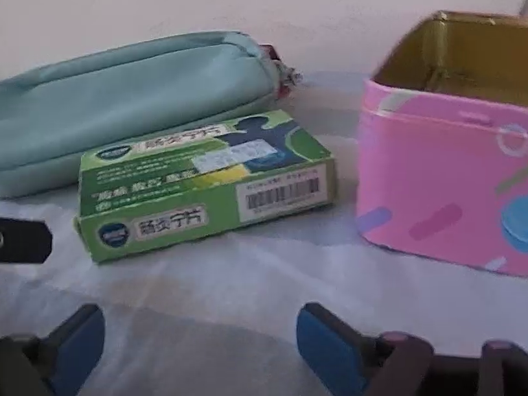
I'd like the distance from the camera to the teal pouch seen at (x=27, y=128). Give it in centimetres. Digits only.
28.9

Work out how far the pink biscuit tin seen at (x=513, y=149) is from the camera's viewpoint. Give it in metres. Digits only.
0.142

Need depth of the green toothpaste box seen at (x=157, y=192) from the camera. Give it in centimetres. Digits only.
21.7

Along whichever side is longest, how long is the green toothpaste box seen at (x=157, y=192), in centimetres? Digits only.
12.1

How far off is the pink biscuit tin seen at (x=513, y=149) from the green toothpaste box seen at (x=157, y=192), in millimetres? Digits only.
150

